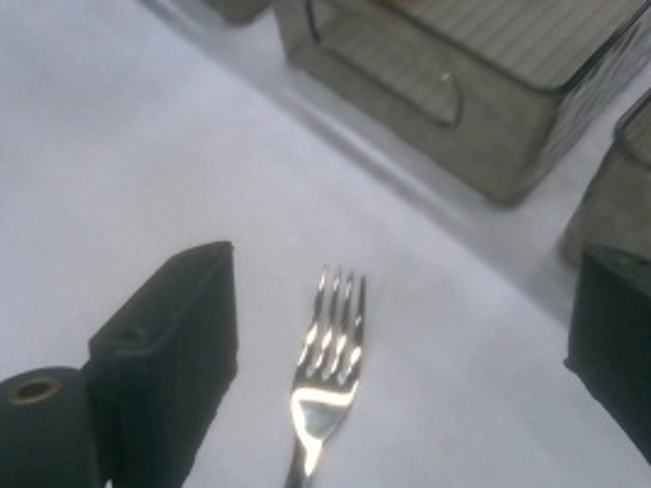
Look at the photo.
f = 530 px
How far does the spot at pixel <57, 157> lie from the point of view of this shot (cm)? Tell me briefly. I'd say 27.5 centimeters.
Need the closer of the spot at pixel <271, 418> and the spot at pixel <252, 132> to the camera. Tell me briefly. The nearer one is the spot at pixel <271, 418>.
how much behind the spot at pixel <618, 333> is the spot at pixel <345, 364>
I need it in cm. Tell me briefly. Just about 12.6 centimeters.
